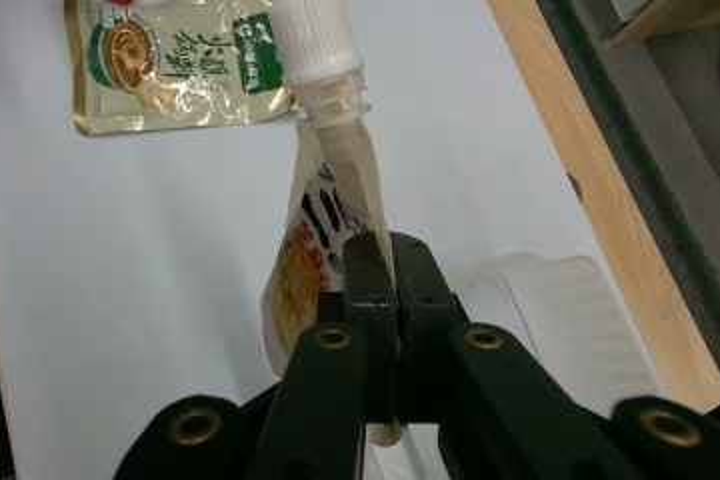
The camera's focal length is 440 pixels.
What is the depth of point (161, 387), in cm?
30.1
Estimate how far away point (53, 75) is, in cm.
34.4
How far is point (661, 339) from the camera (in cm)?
42.5
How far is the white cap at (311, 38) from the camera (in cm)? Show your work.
Physical size ≈ 1.5 cm
Edges: (278, 45), (350, 30)
Size in pixels = √((350 - 278)² + (45 - 30)²) = 74 px
Depth = focal length × physical size / size in pixels = 440 × 1.5 / 74 = 8.9 cm
